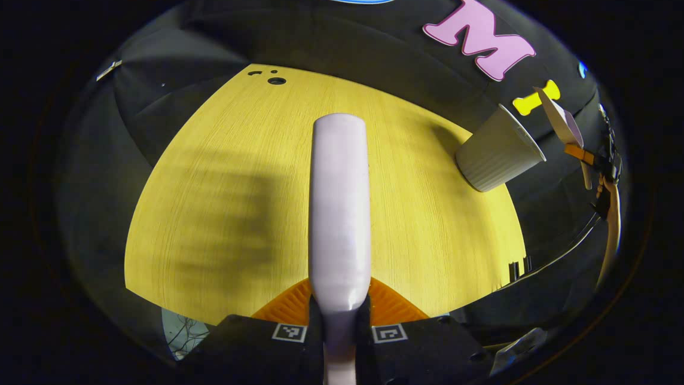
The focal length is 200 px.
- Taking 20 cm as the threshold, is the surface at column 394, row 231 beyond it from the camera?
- yes
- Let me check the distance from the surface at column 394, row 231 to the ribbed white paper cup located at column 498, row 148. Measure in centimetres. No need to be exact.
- About 39 cm, straight-line.
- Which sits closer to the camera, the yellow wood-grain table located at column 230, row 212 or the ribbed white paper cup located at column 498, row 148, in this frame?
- That's the yellow wood-grain table.
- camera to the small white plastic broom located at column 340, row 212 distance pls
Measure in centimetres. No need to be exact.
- It's 11 cm away.
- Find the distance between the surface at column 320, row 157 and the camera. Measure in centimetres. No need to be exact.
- Somewhere near 12 cm.
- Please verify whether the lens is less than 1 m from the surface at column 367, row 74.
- yes
